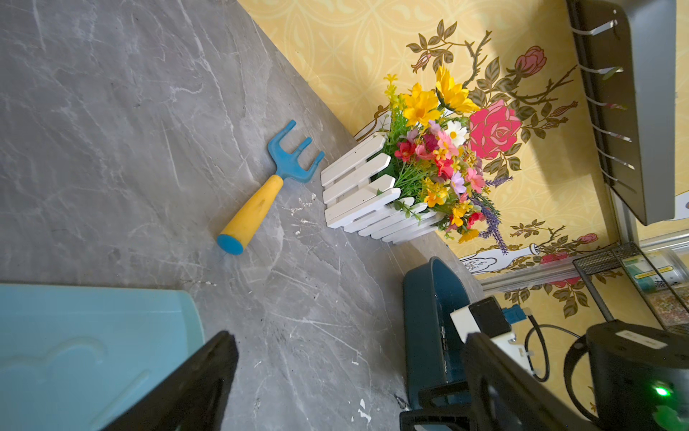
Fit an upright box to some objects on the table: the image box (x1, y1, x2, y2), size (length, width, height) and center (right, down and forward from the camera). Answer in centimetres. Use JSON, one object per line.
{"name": "toy garden fork", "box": [217, 120, 325, 255], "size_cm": [18.4, 6.1, 2.3], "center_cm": [-8.2, -3.1, 28.4]}

